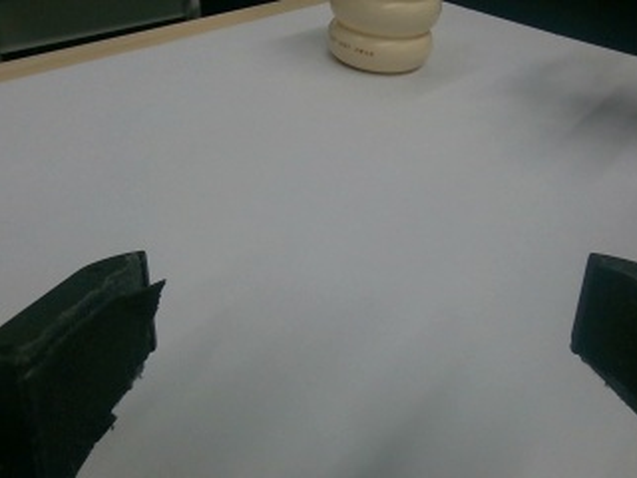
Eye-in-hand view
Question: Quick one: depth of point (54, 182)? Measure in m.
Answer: 0.247 meters

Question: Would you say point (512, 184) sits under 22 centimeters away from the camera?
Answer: no

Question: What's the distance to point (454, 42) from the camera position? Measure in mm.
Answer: 477 millimeters

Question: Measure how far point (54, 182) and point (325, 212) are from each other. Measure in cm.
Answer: 15.6 centimeters

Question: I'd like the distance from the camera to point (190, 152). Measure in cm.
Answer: 28.1 centimeters

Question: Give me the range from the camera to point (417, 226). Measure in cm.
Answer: 24.5 centimeters

